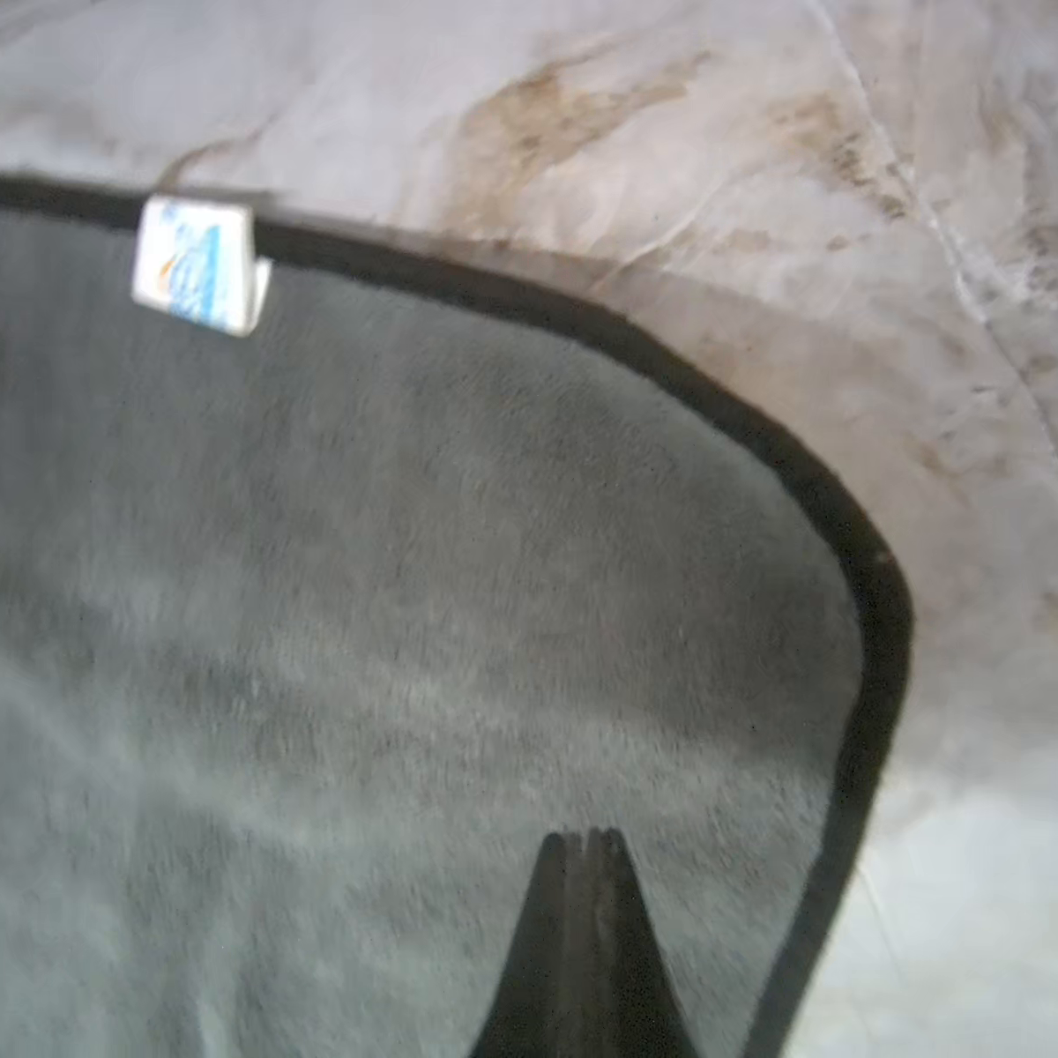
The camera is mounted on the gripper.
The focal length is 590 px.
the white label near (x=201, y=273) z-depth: 14.2 cm
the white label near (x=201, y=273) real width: 3.3 cm
